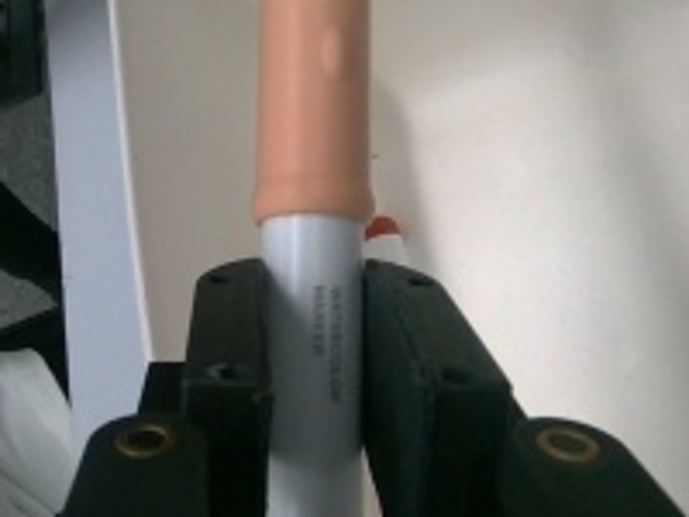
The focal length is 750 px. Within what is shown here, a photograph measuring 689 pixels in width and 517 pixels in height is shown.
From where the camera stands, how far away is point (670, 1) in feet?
0.89

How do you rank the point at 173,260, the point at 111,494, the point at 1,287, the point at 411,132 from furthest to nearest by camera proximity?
the point at 1,287 > the point at 411,132 > the point at 173,260 > the point at 111,494

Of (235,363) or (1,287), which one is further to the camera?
(1,287)

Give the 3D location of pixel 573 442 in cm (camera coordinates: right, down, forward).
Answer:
(2.2, 1.8, 7.6)

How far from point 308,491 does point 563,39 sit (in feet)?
0.76

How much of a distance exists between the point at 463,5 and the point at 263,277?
18.8cm

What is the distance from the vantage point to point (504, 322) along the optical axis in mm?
270

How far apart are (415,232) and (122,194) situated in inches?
5.69

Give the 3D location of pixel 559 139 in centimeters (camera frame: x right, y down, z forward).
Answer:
(7.5, -4.3, 28.2)

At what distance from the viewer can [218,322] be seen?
89mm

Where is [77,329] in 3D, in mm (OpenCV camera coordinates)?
(-125, 33, 336)

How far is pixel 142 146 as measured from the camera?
0.561ft

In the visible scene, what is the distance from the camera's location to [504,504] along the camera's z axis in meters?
0.07

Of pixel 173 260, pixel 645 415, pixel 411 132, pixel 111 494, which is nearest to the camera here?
pixel 111 494

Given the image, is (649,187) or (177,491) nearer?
(177,491)

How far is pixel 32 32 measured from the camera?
1.34 meters

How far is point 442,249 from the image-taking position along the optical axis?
0.938ft

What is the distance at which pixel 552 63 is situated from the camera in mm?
286

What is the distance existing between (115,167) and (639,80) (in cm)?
22.6

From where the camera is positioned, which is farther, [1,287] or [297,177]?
[1,287]

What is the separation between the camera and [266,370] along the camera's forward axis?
0.08 m

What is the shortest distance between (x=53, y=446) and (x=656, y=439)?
32.0 centimetres

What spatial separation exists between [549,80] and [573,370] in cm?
10.6
